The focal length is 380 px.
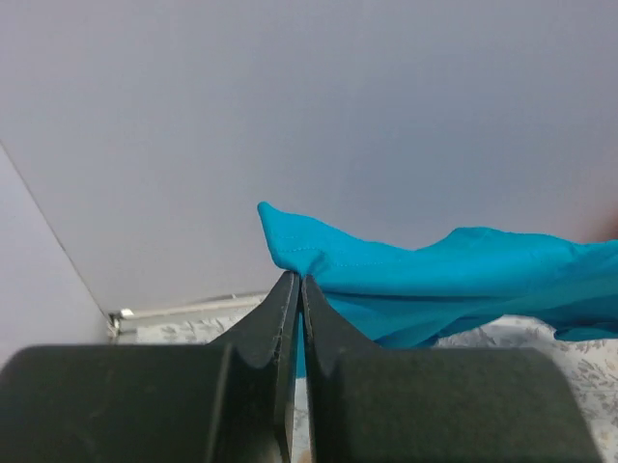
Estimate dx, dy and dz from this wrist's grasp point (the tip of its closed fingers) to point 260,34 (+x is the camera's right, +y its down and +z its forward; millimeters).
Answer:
(-39, -213, 216)

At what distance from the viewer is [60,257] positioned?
491 mm

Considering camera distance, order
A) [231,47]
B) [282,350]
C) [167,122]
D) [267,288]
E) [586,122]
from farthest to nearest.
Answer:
[267,288] → [586,122] → [167,122] → [231,47] → [282,350]

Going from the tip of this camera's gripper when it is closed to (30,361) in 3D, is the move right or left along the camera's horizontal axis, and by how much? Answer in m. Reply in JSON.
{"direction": "left", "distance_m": 0.022}

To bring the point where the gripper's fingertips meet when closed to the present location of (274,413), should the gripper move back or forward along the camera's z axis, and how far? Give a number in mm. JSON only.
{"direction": "back", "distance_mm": 94}

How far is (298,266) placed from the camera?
142mm

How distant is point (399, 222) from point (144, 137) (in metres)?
0.392

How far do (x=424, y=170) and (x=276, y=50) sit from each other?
27.1 cm

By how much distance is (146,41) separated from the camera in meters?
0.348

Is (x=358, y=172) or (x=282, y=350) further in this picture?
(x=358, y=172)

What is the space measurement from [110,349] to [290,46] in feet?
1.316

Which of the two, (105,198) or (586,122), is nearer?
(105,198)

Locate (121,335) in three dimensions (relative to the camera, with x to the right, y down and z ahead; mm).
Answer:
(-290, 161, 605)

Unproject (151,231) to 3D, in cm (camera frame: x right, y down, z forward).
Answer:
(-20.8, -0.6, 52.2)

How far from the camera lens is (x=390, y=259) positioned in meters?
0.161

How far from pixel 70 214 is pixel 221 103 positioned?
24.1 centimetres

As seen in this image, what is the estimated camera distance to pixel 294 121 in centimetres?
44.3

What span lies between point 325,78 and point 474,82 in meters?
0.183

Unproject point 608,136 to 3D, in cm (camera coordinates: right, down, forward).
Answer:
(45.2, -14.5, 54.9)

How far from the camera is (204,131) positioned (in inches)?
16.86

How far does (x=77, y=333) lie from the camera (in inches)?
20.49

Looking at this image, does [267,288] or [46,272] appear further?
[267,288]

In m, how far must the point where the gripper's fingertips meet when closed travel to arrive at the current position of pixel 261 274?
0.504

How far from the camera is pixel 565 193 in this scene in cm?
62.9

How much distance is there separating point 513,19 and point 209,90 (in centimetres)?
33.4

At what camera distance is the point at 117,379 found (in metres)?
0.031

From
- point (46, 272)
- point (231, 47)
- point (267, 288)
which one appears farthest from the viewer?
point (267, 288)
